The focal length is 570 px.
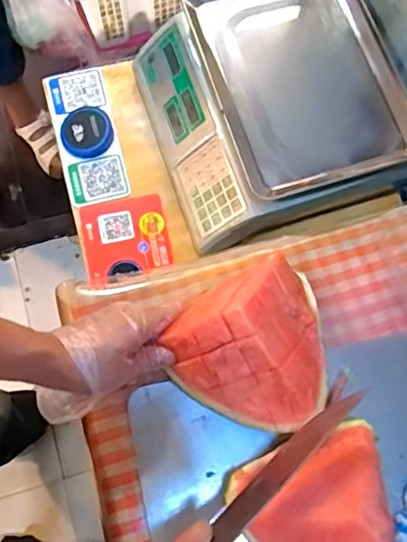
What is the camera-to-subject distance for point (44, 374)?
47.9 cm

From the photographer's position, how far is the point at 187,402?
22.87 inches

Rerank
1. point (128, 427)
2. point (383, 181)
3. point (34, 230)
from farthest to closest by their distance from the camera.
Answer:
1. point (34, 230)
2. point (383, 181)
3. point (128, 427)

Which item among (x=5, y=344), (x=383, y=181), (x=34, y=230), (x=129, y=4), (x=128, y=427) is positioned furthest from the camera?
(x=34, y=230)

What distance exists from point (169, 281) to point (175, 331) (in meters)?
0.107

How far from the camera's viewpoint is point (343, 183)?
2.419 ft

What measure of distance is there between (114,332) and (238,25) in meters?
0.518

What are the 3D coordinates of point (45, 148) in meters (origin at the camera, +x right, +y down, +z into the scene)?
(-0.404, -0.311, 1.463)

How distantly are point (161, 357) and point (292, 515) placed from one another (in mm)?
182

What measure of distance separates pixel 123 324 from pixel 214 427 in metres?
0.149

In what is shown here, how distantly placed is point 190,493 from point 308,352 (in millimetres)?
180

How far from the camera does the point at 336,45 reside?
782 mm

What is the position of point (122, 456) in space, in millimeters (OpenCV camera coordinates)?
(-81, 186, 561)

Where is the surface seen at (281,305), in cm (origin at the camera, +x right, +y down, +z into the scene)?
(7.3, 3.3, 53.3)

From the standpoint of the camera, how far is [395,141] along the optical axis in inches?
29.90

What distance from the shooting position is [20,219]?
150.2cm

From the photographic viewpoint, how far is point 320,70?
785 millimetres

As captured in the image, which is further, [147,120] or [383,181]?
[147,120]

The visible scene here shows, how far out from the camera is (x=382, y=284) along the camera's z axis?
63.1 cm

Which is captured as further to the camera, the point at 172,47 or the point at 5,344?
the point at 172,47

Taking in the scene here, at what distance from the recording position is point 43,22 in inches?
44.15

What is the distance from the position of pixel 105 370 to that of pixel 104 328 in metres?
0.038

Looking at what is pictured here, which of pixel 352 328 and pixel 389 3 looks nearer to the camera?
pixel 352 328
